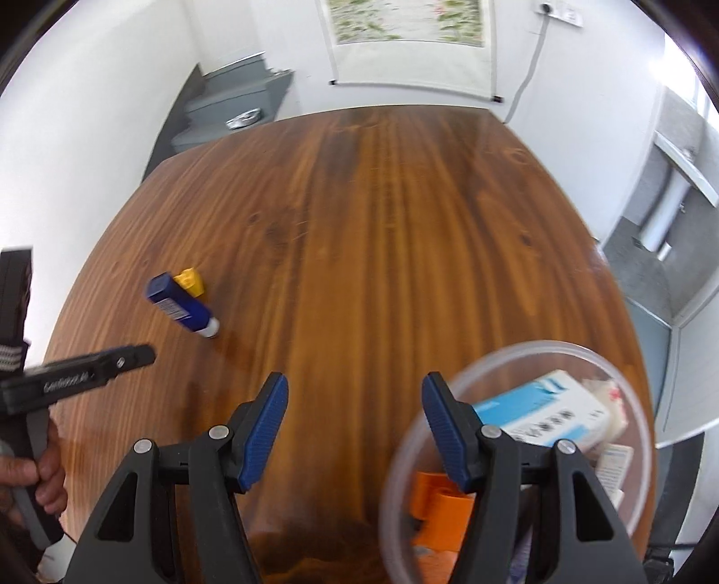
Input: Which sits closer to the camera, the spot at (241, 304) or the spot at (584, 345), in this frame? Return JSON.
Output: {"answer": "spot at (584, 345)"}
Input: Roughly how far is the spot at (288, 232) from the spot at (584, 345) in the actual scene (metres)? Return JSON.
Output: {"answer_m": 0.337}
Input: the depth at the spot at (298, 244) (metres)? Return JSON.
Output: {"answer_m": 0.295}
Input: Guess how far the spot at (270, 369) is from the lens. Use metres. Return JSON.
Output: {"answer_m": 0.221}
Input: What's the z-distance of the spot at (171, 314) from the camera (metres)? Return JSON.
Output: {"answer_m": 0.199}
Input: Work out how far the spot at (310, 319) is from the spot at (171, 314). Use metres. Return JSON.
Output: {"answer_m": 0.126}
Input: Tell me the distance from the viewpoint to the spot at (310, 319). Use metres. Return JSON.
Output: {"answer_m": 0.242}
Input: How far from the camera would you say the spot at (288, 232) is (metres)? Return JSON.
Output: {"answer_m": 0.310}
